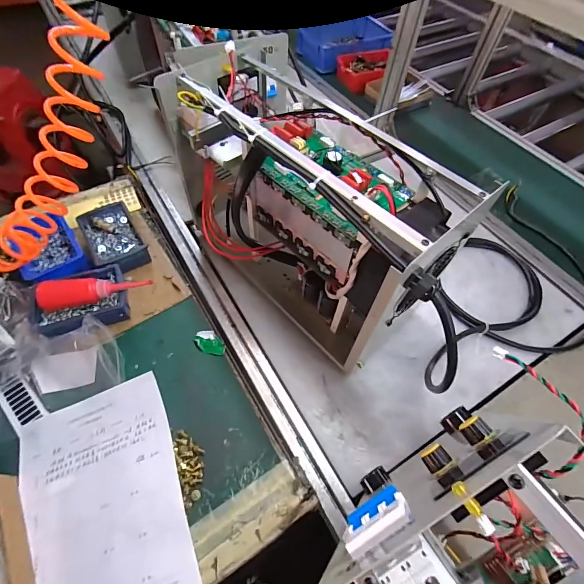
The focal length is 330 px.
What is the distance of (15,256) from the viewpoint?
0.55m

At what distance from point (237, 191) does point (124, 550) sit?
48.1 cm

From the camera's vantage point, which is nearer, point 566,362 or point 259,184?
point 259,184

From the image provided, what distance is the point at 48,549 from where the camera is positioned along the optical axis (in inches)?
16.54

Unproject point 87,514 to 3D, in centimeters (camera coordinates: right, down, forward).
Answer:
(-26.6, 29.0, 43.4)

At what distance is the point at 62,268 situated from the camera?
23.56 inches

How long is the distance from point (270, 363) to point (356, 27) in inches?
54.48

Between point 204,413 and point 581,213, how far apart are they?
993 millimetres

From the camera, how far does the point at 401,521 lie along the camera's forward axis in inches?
9.91

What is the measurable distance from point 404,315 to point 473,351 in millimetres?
134

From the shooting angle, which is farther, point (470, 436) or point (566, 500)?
point (566, 500)

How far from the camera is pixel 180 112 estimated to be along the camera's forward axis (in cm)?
53.2

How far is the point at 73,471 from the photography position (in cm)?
46.4

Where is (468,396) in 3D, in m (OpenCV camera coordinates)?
(0.291, 0.173, 0.550)

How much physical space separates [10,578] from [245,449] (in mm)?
290

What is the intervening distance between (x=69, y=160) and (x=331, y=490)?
61.0 centimetres

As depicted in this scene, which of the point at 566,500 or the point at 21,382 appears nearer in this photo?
the point at 566,500

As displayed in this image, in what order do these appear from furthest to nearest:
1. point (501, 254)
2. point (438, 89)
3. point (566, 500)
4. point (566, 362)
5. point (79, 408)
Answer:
point (438, 89), point (501, 254), point (566, 362), point (79, 408), point (566, 500)

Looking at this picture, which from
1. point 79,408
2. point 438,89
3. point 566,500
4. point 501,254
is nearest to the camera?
point 566,500

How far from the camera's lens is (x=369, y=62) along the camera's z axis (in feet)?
3.75

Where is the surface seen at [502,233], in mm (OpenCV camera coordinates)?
(473, -131, 750)

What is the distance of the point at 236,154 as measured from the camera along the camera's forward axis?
502 millimetres

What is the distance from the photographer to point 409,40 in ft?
2.57
